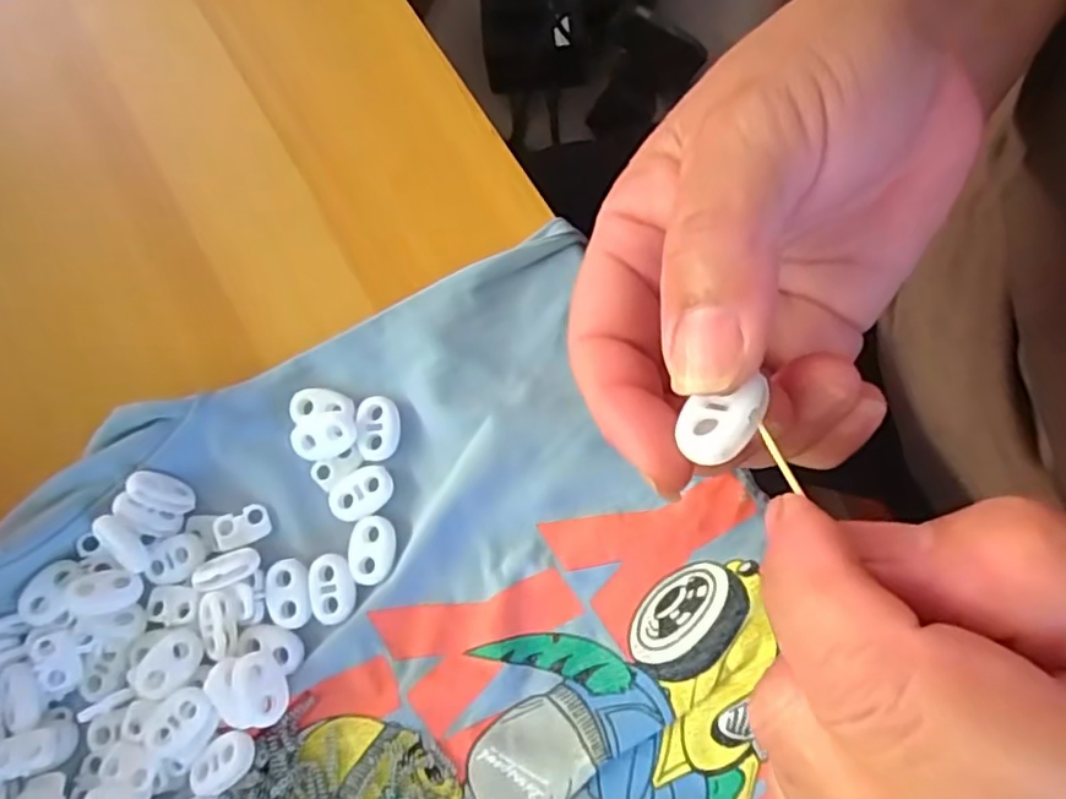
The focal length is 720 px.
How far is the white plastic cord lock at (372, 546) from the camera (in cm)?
23.9
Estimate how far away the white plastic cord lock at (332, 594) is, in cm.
23.8
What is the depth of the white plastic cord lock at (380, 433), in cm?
24.9
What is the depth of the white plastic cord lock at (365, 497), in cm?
24.5
